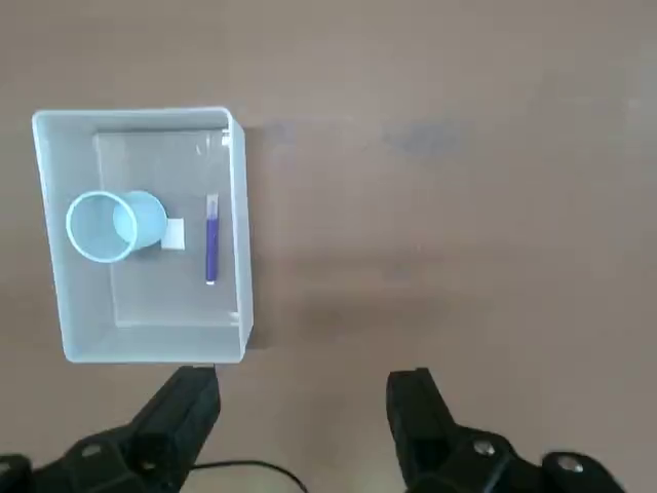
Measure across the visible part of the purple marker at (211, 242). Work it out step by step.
True size ≈ 13.6 cm
Endpoints: (211, 194), (211, 285)
Apparent size = 285 - 194 = 91 px
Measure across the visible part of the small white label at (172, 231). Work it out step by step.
True size ≈ 4.5 cm
Endpoints: (172, 219), (172, 249)
Apparent size = 249 - 219 = 30 px
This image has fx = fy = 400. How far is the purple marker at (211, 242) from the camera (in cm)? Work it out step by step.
Distance from the camera = focal length · true size / apparent size = 400 · 13.6 / 91 = 59.8 cm
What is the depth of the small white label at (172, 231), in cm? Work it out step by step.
Distance from the camera = focal length · true size / apparent size = 400 · 4.5 / 30 = 60.0 cm
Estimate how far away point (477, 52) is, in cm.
53.9
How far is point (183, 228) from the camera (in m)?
0.588
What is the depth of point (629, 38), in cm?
53.3
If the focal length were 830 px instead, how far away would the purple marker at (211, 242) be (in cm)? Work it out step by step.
Distance from the camera = focal length · true size / apparent size = 830 · 13.6 / 91 = 124.0 cm
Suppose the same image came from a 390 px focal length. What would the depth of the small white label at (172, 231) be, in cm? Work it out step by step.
Distance from the camera = focal length · true size / apparent size = 390 · 4.5 / 30 = 58.5 cm
